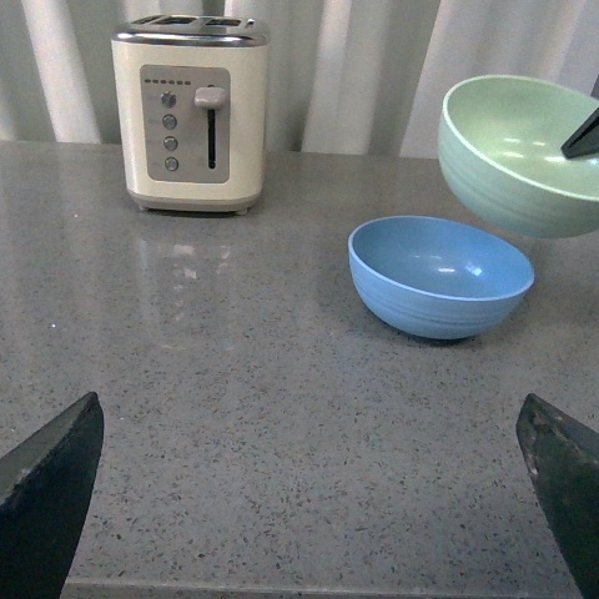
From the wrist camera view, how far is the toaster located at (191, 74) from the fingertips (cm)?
The fingertips are 44.2 cm from the toaster located at (191, 74).

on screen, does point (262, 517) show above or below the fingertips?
Point (262, 517) appears below the fingertips in the image.

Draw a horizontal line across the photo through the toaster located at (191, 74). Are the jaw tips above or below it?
In the photo, the jaw tips are below the toaster located at (191, 74).

